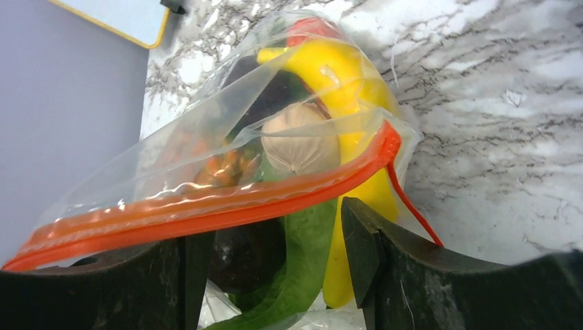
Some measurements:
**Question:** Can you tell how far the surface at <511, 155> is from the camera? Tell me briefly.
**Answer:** Estimated at 16.6 centimetres.

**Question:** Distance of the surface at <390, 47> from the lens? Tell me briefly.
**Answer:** Maybe 22.3 centimetres.

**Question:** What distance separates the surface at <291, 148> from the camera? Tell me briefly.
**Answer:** 17.1 centimetres or so.

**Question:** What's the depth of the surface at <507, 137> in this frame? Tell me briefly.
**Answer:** 16.8 centimetres from the camera.

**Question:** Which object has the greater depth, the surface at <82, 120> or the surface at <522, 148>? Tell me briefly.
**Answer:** That's the surface at <82, 120>.

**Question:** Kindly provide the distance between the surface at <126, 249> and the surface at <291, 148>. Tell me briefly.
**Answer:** About 10.4 centimetres, straight-line.

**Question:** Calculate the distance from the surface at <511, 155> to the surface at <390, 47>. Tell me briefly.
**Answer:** Just about 11.3 centimetres.

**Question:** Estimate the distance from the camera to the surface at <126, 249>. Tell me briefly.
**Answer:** About 8.5 centimetres.

